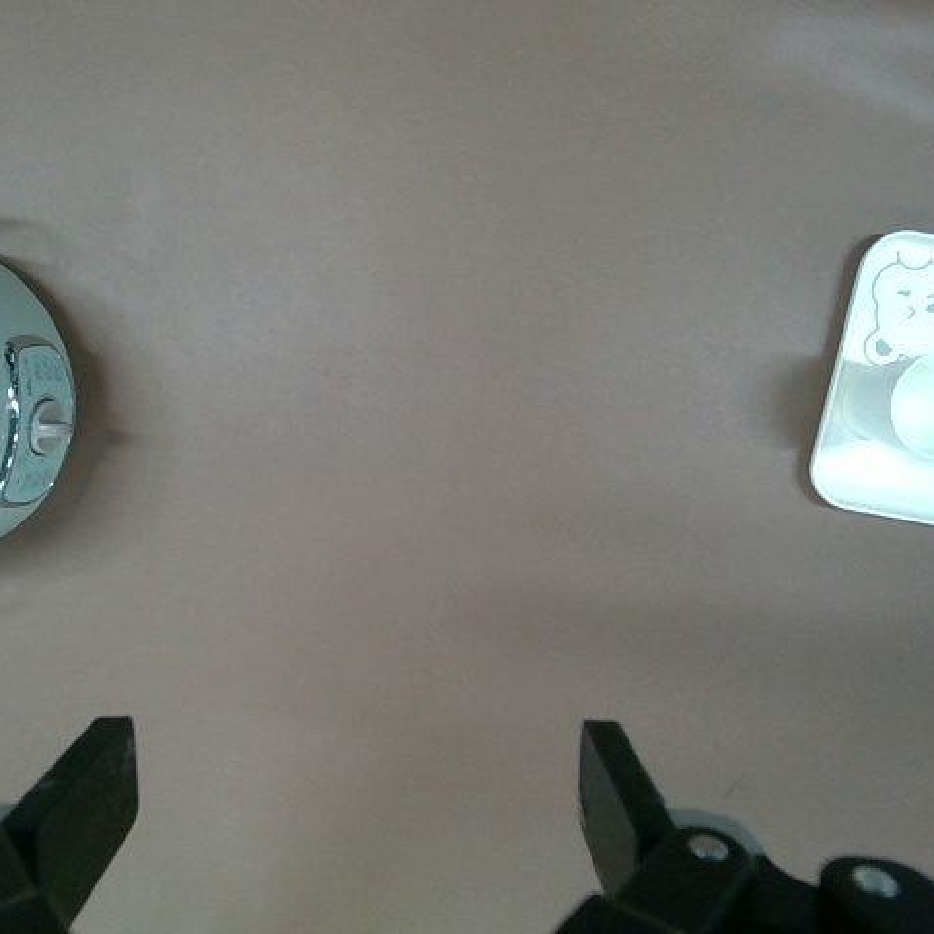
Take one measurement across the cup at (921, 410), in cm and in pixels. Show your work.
Real span ≈ 7.2 cm
Edges: (921, 357), (921, 456)
Span in pixels = 456 − 357 = 99 px
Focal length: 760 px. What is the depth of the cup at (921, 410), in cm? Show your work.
Depth = focal length × real span ÷ span in pixels = 760 × 7.2 ÷ 99 = 55.3 cm
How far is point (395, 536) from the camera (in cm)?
62.2
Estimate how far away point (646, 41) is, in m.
0.58
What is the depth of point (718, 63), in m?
0.58
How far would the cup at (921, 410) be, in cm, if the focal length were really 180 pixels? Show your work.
Depth = focal length × real span ÷ span in pixels = 180 × 7.2 ÷ 99 = 13.1 cm
